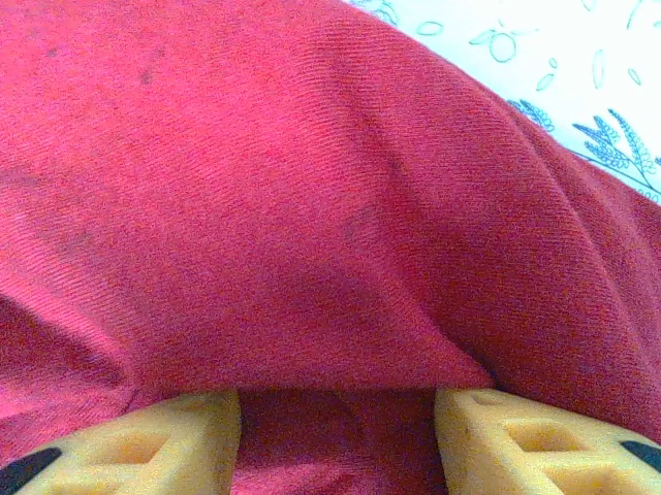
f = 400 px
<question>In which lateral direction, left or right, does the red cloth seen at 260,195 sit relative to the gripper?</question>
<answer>left</answer>
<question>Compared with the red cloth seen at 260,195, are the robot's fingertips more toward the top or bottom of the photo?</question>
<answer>bottom</answer>
